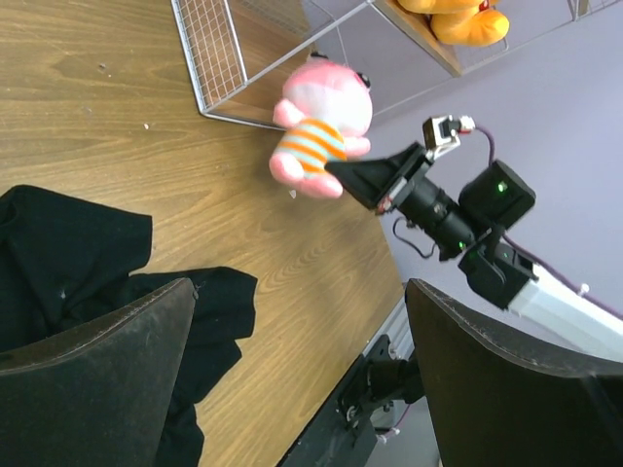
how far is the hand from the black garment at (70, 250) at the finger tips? 25 cm
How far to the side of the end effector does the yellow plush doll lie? 19 cm to the right
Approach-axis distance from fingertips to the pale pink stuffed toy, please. 34 cm
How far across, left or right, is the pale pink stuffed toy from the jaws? 2 cm to the right
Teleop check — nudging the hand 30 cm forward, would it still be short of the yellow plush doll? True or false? true
